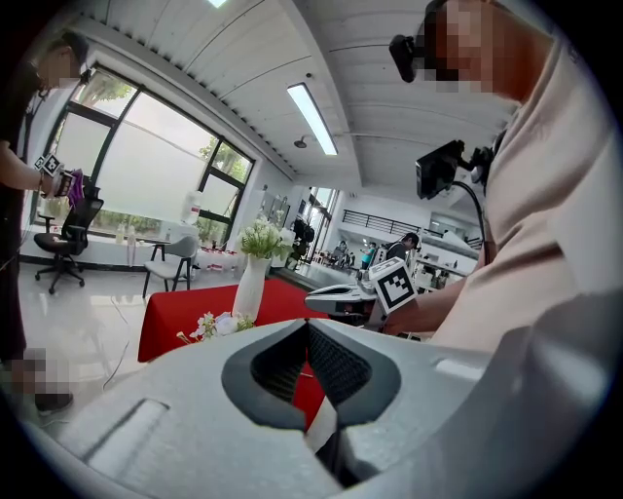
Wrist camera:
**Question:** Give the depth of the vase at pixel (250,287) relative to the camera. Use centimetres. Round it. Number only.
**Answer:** 46

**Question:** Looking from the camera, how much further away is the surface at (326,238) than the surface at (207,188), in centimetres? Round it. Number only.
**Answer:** 251

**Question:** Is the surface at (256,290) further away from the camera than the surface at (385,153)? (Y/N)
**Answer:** N.

